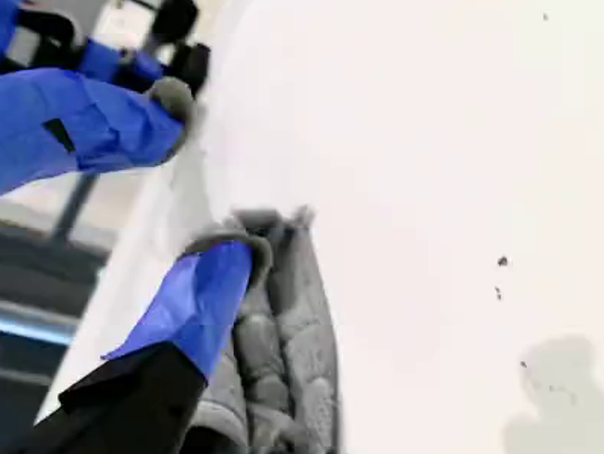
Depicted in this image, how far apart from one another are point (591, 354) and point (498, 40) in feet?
0.31

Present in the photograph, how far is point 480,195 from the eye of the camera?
0.559 feet

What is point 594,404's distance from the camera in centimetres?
12.3

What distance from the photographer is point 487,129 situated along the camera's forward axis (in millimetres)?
176

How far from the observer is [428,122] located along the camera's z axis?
20.4cm

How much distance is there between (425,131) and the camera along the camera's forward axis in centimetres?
20.4

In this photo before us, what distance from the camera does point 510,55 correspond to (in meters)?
0.18

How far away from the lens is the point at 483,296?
0.515 ft

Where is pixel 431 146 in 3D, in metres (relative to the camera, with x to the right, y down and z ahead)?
(0.038, -0.023, 0.198)

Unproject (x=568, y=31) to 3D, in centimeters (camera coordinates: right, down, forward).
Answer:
(6.3, -4.6, 16.1)

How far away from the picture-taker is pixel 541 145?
6.15 inches

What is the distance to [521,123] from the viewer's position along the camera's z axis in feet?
0.54

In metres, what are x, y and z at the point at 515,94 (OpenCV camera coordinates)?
(0.054, -0.033, 0.171)

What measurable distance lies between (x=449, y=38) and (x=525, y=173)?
0.07m
